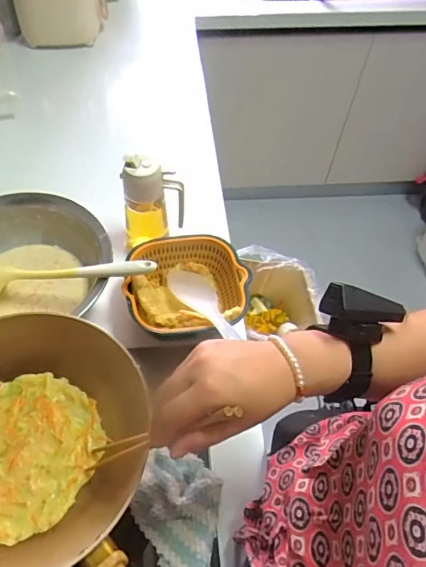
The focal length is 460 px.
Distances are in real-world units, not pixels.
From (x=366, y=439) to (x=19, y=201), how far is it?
63.7 cm

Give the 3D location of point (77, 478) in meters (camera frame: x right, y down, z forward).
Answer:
(-0.150, 0.216, 0.502)

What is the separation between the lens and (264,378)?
0.38 meters

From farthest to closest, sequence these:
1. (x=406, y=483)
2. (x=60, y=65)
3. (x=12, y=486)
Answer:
(x=60, y=65)
(x=12, y=486)
(x=406, y=483)

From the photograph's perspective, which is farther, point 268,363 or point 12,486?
point 12,486

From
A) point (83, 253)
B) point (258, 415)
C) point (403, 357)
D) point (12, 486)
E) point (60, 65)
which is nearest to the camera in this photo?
point (258, 415)

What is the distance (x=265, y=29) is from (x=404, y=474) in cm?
154.8

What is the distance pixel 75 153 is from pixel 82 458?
3.814 ft

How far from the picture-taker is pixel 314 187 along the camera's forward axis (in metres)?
2.15

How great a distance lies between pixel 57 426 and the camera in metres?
0.53

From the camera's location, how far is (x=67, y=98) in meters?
1.32

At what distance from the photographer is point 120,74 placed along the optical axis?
1.38 meters

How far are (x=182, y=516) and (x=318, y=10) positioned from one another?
154.7cm

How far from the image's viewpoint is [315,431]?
55.9 cm

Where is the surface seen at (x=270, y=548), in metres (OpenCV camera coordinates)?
(0.056, 0.260, 0.455)

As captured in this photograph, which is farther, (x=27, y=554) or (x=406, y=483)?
(x=27, y=554)

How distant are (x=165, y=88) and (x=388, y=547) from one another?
1437mm

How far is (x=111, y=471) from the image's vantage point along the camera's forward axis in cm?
50.8

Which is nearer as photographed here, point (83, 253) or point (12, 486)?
point (12, 486)

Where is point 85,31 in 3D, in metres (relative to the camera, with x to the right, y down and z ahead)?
(-0.339, -0.670, 1.206)

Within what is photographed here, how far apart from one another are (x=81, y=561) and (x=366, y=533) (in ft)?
0.82

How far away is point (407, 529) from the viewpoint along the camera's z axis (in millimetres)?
289

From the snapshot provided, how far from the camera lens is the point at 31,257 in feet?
2.54
